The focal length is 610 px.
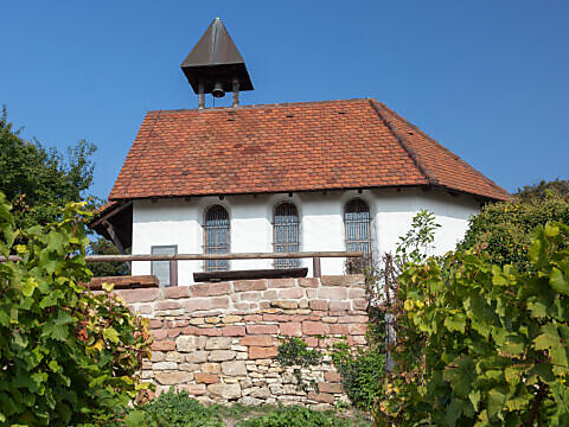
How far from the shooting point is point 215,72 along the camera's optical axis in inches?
782

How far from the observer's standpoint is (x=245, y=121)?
17.6 metres

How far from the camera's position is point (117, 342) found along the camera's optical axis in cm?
447

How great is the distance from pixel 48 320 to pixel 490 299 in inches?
89.5

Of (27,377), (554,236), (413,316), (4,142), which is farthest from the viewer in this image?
(4,142)

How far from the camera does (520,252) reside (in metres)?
9.83

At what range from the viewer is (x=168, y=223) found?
15344 mm

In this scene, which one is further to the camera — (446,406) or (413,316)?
(413,316)

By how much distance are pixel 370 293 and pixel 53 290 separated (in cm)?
654

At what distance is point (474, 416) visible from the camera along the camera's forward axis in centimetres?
308

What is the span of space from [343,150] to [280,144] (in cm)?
172

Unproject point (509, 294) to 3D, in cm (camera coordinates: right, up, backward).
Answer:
(100, -36, -278)

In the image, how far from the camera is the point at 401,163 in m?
15.3

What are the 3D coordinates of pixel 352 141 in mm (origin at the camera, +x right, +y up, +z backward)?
(1803, 1901, -16304)

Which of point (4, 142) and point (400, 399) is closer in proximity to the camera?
point (400, 399)

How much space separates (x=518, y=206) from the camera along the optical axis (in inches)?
473

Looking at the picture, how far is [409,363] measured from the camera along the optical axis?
4.46 meters

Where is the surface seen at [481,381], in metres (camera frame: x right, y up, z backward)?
(0.86, -0.73, -2.72)

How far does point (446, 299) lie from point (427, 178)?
11219 mm

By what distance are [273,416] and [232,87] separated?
1358cm

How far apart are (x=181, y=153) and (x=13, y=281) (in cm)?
1363

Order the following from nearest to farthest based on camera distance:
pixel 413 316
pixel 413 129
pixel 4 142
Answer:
1. pixel 413 316
2. pixel 413 129
3. pixel 4 142

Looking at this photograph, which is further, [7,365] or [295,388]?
[295,388]
